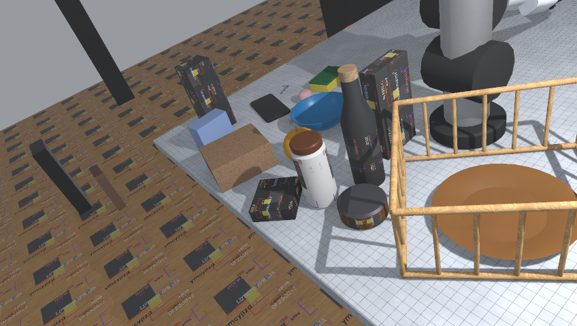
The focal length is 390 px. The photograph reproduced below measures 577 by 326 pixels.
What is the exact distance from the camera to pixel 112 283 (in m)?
1.888

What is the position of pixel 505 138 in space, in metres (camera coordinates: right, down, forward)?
(0.407, -0.047, 0.726)

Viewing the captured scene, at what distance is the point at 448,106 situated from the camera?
2.396 ft

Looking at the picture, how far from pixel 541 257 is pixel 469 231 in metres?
0.098

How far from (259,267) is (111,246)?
93.6 centimetres

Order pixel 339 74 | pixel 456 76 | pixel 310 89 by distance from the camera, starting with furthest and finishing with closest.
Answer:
pixel 310 89
pixel 456 76
pixel 339 74

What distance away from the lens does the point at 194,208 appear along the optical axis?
2182 millimetres

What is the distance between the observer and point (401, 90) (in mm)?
729

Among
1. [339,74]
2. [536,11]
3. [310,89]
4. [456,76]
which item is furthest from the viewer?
[310,89]

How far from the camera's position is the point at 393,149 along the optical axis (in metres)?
0.571

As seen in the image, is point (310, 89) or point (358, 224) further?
point (310, 89)

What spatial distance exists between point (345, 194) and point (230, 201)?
0.259 m

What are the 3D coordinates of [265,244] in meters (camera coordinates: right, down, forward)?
(-0.110, 0.383, 1.809)

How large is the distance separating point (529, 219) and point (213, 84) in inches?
29.75

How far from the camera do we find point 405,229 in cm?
60.9

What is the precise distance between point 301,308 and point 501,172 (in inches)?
41.37

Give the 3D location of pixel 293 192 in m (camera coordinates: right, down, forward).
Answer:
(0.010, 0.055, 0.726)

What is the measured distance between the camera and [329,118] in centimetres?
95.3

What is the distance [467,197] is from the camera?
2.078 ft

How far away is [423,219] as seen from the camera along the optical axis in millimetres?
627

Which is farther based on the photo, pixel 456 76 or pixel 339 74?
pixel 456 76

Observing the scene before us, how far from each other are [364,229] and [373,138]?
0.155m
